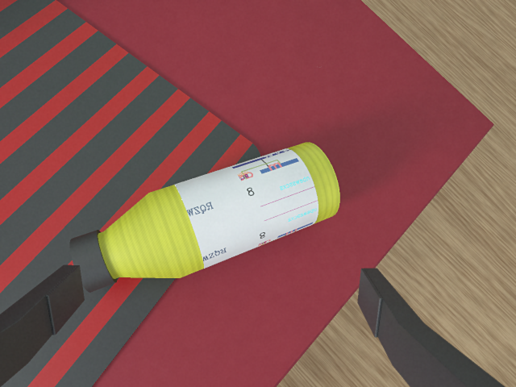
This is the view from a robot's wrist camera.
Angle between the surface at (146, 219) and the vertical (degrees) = 62
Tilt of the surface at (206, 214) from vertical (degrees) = 84
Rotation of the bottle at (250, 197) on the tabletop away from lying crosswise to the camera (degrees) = 23
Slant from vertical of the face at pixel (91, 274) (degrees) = 55
